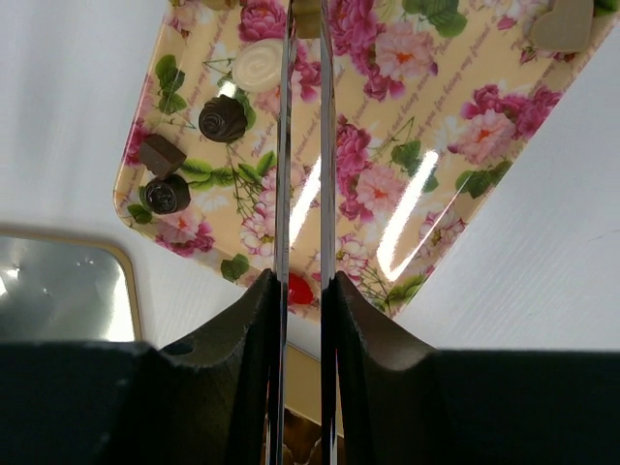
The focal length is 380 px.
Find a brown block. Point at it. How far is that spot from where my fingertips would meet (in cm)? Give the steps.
Where the fingertips would meet: pixel (304, 278), depth ~ 14.9 cm
Brown block: pixel (162, 153), depth ~ 23.7 cm
Ahead = object depth - fingertip depth = 23.7 - 14.9 = 8.8 cm
Right of the fingertips ~ -9.1 cm
Down from the fingertips ~ -6.7 cm
Straight-line distance = sqrt(ahead**2 + right**2 + down**2) = sqrt(8.8**2 + (-9.1)**2 + (-6.7)**2) = 14.3 cm
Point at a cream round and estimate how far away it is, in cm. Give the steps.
Position in the image: (256, 66)
Opposite edges: (257, 42), (257, 92)
Apparent span = 92 - 42 = 50 px
True span ~ 2.7 cm
Distance = focal length * true span / apparent span = 380 * 2.7 / 50 = 20.5 cm
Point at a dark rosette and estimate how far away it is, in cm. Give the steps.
Position in the image: (223, 118)
Opposite edges: (200, 111), (245, 127)
Apparent span = sqrt((245 - 200)**2 + (127 - 111)**2) = 48 px
True span ~ 2.8 cm
Distance = focal length * true span / apparent span = 380 * 2.8 / 48 = 22.2 cm
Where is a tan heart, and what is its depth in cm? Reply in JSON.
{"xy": [567, 24], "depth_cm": 19.0}
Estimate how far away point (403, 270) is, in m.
0.264
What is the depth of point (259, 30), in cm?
21.8
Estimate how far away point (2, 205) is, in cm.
29.0
